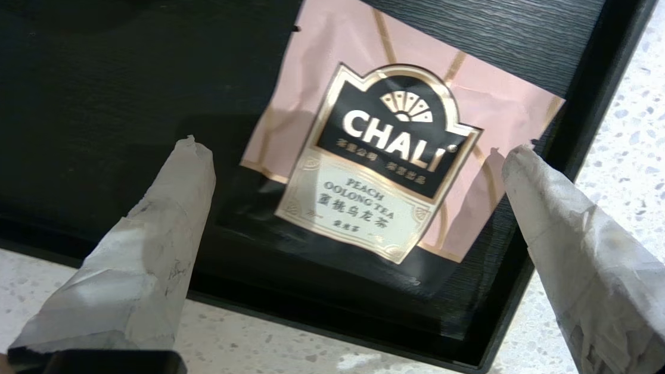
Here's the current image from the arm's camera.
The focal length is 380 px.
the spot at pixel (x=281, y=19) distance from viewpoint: 13 cm
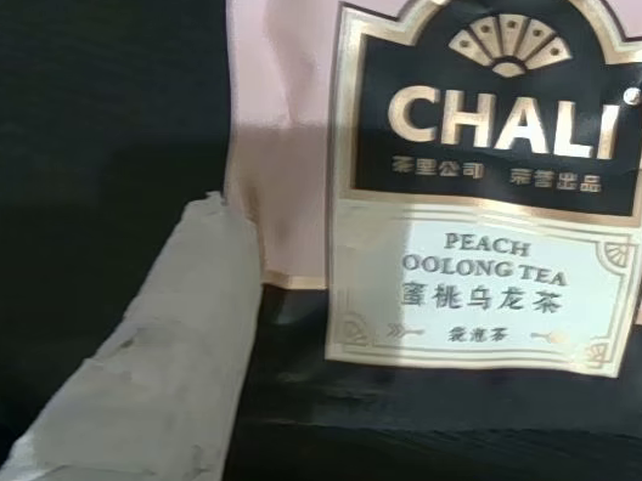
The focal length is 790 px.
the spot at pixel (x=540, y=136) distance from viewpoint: 12 cm
